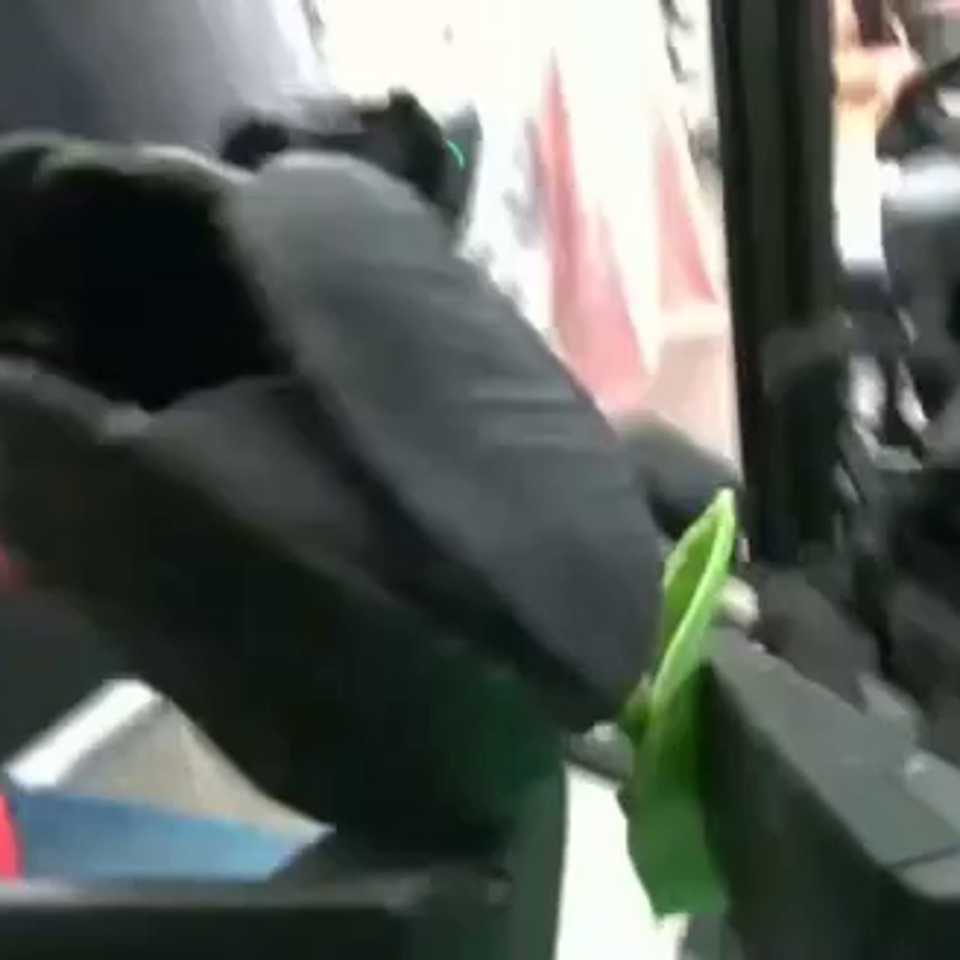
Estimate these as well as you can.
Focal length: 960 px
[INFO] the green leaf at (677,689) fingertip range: 1 centimeter
